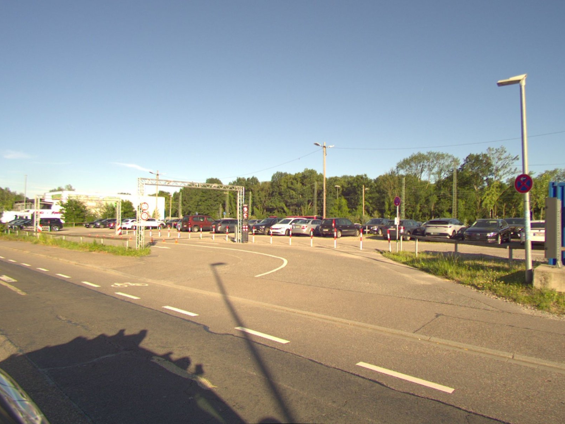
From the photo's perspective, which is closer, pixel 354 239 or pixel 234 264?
pixel 234 264

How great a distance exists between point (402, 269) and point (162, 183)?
497 inches

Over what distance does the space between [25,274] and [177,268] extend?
439cm

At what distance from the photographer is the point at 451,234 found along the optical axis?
70.3 feet

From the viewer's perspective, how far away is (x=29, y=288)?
8.25m

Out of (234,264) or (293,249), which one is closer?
(234,264)

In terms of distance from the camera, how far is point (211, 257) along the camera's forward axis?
50.9 feet

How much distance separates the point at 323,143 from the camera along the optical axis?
32.8m

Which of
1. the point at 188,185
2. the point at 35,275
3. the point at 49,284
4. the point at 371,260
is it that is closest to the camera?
the point at 49,284

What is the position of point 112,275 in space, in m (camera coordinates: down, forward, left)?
(1.97, 11.45, 5.46)

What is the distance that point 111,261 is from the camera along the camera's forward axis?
14572 mm

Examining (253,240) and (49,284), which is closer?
(49,284)

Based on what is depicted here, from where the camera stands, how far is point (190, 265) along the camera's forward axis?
13.1 metres

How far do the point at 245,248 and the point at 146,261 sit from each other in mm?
6217

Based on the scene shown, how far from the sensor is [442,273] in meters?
10.0

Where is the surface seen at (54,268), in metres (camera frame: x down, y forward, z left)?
(1.98, 12.88, 8.24)

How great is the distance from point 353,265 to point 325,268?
4.05 ft

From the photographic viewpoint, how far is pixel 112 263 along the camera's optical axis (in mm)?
13935

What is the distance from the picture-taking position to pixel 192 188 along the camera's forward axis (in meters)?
19.8

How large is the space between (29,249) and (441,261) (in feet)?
74.2

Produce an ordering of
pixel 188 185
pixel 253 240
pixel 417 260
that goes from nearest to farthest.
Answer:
1. pixel 417 260
2. pixel 188 185
3. pixel 253 240

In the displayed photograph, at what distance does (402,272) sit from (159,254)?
11279mm

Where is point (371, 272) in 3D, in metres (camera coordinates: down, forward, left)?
(1.80, 10.73, -2.72)
